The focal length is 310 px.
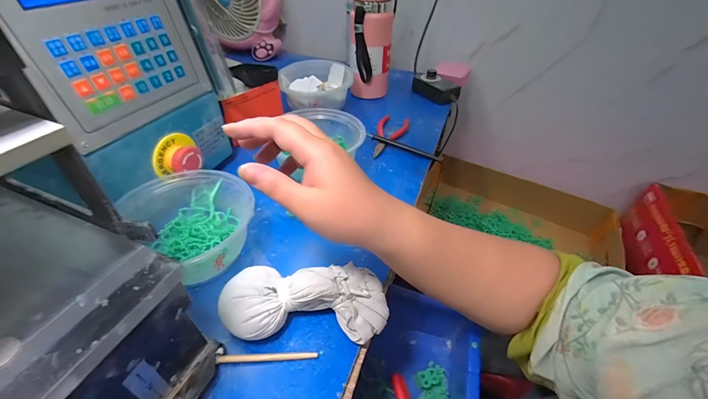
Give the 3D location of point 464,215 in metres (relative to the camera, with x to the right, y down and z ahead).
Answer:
(0.259, 0.037, 0.723)

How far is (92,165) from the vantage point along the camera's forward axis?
0.28m

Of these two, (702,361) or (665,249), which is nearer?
(702,361)

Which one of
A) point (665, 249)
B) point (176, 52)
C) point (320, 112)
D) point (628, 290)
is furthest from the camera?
point (665, 249)

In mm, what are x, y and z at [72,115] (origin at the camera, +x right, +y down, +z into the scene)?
(-238, -71, 261)

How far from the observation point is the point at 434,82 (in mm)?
605

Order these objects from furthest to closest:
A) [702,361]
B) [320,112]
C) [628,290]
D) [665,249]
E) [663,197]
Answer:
[663,197] > [665,249] > [320,112] > [628,290] > [702,361]

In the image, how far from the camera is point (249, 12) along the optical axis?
2.355 ft

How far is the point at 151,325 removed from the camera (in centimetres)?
18.3

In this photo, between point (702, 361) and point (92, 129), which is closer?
point (702, 361)

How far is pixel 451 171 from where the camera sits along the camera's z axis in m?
0.83

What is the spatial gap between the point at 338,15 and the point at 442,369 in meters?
0.79

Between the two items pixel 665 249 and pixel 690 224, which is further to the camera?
pixel 690 224

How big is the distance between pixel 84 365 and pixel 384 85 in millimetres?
610

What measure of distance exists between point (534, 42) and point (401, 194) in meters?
0.58

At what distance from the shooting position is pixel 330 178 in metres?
0.21

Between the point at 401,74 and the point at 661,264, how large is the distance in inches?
26.54

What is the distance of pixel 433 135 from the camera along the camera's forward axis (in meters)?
0.52

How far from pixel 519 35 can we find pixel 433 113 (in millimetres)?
322

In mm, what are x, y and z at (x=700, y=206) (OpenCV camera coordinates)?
(806, 17, 716)

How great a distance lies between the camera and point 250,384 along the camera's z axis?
0.24 m

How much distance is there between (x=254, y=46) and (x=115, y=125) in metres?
0.56

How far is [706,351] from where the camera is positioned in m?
0.17
